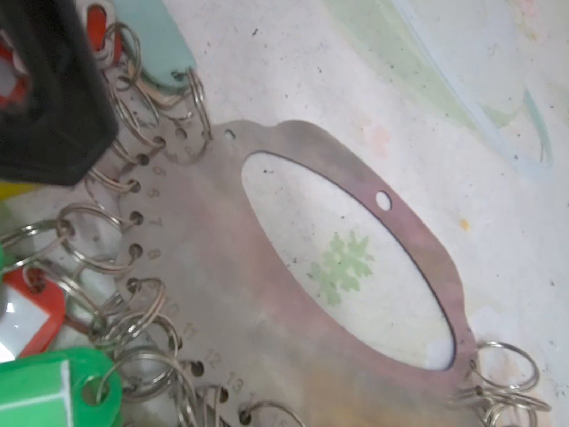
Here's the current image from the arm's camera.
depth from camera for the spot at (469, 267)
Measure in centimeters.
About 18.7 cm.
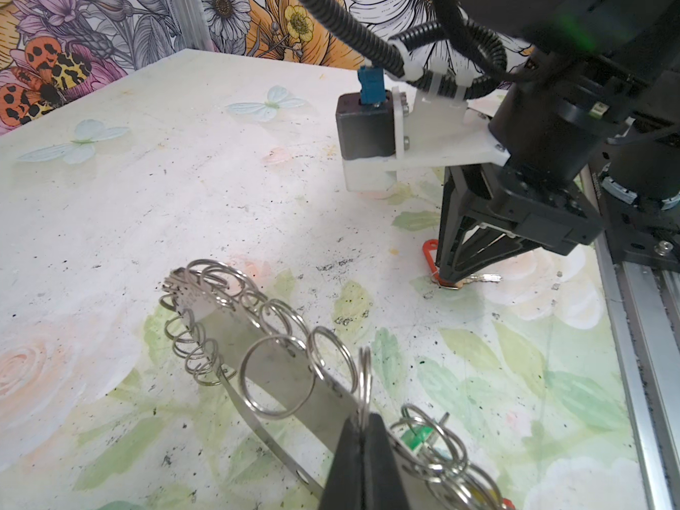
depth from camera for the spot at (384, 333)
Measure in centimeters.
About 24.6 cm.
